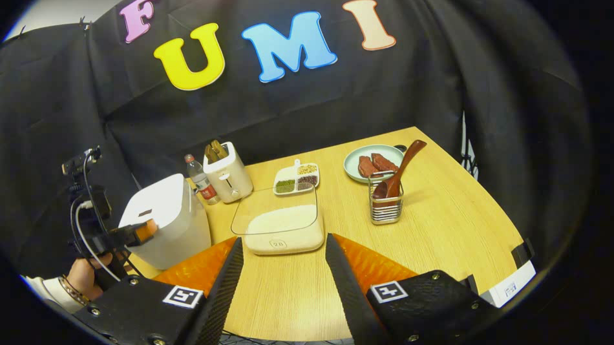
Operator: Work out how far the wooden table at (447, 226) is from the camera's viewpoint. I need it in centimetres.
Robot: It's about 38 centimetres away.
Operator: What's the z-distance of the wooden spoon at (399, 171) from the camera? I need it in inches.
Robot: Roughly 17 inches.
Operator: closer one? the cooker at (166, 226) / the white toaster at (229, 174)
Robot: the cooker
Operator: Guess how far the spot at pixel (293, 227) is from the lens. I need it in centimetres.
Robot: Roughly 50 centimetres.
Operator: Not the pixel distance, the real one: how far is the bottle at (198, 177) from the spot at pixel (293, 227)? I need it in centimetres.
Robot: 38 centimetres or so.
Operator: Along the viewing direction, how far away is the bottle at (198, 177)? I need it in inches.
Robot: 25 inches or so.
